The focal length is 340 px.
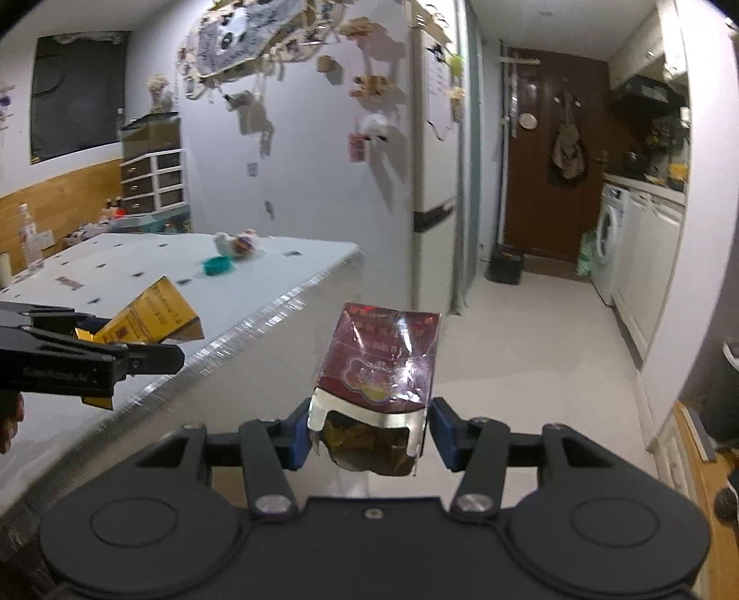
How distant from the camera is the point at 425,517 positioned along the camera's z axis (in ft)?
0.176

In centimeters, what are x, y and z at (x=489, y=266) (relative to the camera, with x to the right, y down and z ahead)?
(81.0, -39.6, 240.2)

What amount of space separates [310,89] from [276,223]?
0.551 meters

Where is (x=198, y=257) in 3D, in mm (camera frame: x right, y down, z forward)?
(-347, -122, 592)

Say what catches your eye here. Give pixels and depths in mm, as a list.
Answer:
- dark red cellophane-wrapped cigarette pack (379, 369): 134 mm

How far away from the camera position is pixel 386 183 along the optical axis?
1.063 meters

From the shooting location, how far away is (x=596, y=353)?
1.559 m

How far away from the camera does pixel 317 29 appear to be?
2.856 feet

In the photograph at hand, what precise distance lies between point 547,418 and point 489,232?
188.3cm

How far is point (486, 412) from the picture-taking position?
4.119 ft

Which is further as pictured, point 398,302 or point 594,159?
point 594,159

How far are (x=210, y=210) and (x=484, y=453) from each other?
167.8cm

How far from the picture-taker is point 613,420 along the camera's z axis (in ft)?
3.711

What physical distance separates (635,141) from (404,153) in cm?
256.7

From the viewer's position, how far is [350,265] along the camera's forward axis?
0.547 metres

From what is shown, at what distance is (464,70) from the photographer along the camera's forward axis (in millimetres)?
1313

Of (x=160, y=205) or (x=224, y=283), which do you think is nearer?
(x=224, y=283)

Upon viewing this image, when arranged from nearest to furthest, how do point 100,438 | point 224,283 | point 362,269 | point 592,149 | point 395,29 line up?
1. point 100,438
2. point 224,283
3. point 362,269
4. point 395,29
5. point 592,149
